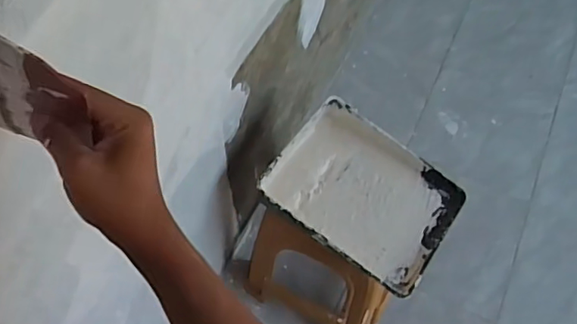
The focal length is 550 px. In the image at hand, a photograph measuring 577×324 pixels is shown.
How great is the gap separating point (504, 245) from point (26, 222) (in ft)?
4.22

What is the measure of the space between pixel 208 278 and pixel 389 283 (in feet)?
2.23

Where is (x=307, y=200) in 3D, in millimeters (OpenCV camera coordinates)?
(38, 77, 1082)

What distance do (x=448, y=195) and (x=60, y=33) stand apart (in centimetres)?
82.5

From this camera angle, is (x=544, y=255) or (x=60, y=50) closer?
(x=60, y=50)

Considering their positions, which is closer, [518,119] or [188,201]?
[188,201]

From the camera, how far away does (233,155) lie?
111.4 centimetres

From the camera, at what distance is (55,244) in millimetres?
610

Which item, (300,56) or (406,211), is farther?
(300,56)

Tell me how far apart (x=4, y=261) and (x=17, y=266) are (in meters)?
0.03

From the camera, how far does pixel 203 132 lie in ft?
2.94

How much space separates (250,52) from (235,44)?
8.3 cm

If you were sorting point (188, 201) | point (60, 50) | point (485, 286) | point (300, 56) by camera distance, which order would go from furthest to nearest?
point (485, 286), point (300, 56), point (188, 201), point (60, 50)

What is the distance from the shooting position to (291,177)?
3.556 feet

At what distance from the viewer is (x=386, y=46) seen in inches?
72.86

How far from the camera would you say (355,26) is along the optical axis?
1.72m

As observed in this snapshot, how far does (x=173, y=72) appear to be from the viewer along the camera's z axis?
0.71 m

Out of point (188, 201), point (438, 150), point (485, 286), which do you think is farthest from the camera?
point (438, 150)

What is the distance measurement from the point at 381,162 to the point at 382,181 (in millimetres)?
43

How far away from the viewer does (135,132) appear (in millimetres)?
364

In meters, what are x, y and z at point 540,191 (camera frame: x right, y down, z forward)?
(0.729, 0.087, 1.579)

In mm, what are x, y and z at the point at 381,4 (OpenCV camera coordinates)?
(328, -556, 1931)

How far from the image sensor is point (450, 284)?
57.65 inches
